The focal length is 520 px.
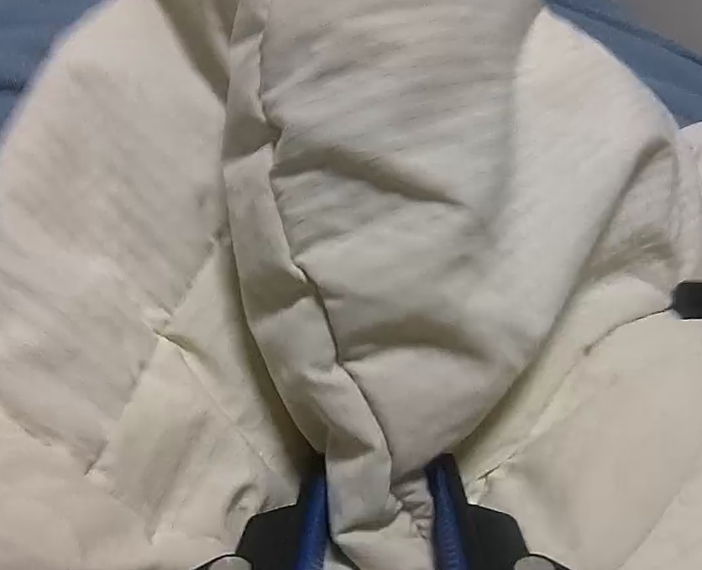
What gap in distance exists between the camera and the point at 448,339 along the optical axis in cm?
10.1

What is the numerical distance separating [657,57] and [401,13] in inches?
17.86

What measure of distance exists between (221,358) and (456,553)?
7.4 centimetres

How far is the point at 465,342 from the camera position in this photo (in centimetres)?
10.1

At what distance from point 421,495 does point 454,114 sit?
0.087m

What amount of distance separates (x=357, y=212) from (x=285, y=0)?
0.065 metres

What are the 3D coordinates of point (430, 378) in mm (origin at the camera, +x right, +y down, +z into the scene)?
(15, 18, 98)

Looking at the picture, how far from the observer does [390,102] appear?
0.372 feet

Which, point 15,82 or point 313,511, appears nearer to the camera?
point 313,511

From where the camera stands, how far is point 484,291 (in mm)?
104

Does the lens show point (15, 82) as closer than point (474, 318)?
No

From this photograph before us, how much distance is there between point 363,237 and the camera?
0.341 feet

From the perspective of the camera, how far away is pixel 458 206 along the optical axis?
0.109m

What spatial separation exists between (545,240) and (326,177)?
0.172ft

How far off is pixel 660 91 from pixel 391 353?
15.98 inches

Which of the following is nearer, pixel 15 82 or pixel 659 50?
pixel 15 82

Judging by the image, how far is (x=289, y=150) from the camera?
0.354 feet

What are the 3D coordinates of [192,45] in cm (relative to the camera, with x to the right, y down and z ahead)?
(-5.0, -7.6, 14.6)

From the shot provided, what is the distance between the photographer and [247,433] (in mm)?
118

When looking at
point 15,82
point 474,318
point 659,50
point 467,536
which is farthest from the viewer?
point 659,50

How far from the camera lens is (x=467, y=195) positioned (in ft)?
0.365

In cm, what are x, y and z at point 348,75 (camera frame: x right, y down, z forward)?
(-0.1, -4.9, 11.3)

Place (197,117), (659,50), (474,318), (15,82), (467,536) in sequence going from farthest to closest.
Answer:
(659,50)
(15,82)
(197,117)
(474,318)
(467,536)
